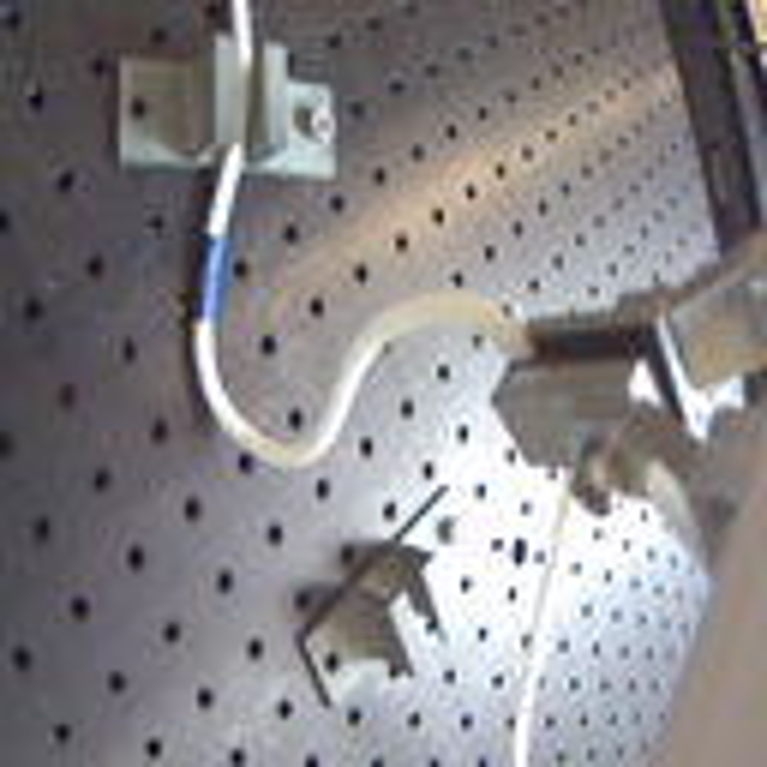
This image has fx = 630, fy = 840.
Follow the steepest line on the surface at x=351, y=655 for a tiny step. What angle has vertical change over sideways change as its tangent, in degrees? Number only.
2
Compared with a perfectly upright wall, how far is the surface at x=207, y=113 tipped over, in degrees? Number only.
5
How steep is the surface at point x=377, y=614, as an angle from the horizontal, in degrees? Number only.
89
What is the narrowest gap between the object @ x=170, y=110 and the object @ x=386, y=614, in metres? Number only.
0.118
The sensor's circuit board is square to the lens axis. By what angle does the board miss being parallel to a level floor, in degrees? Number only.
36
